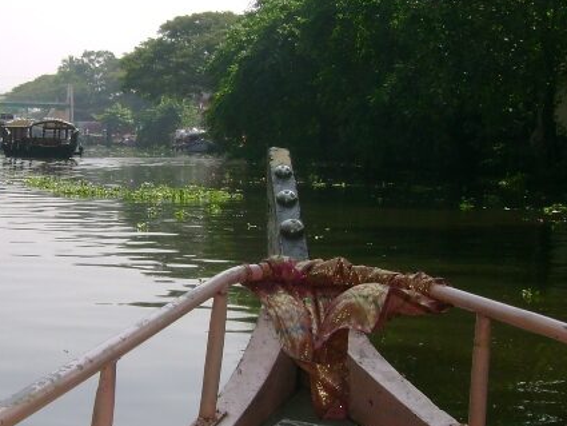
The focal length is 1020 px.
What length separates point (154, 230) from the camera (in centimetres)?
1757

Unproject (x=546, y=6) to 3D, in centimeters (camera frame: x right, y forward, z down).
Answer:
(551, 2247, -437)

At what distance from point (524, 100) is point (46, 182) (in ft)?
45.5

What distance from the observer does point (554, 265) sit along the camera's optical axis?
1418 cm

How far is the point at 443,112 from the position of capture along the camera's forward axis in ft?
94.1

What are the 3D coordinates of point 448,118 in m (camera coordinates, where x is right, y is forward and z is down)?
(4.76, 30.55, -2.76)

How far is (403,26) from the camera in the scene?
79.6 ft

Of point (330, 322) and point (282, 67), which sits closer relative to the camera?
point (330, 322)

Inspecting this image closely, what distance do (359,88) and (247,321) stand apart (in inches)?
872

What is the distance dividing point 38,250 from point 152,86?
180ft

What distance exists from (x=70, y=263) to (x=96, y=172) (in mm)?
26059

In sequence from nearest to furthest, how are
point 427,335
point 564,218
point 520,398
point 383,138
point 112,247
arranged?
point 520,398
point 427,335
point 112,247
point 564,218
point 383,138

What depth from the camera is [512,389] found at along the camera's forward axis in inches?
303

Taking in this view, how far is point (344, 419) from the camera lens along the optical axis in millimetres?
5253

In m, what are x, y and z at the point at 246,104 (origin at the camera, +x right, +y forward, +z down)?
(-1.46, 39.36, -4.15)

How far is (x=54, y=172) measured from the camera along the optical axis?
3754 centimetres

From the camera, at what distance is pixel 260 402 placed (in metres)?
4.97

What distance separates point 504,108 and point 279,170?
1888cm

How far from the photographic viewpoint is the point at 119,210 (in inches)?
849

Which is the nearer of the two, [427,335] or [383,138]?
[427,335]

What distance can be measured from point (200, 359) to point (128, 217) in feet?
39.4

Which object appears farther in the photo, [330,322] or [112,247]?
[112,247]

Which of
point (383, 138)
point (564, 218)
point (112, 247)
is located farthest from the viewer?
point (383, 138)
